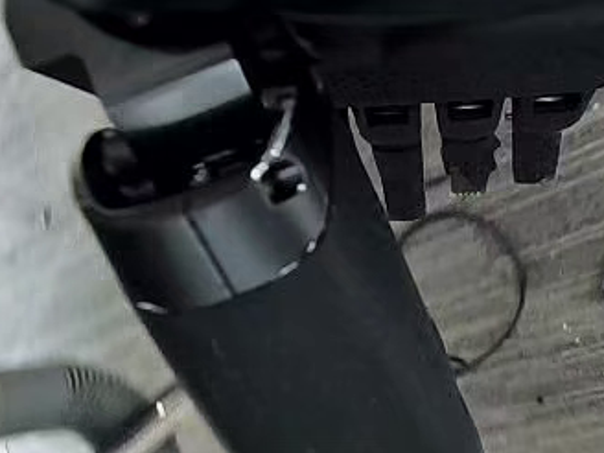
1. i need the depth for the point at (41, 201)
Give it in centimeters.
Maybe 103.8 centimeters.
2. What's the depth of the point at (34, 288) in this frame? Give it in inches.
Approximately 41.5 inches.
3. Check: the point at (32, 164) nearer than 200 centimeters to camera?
Yes.
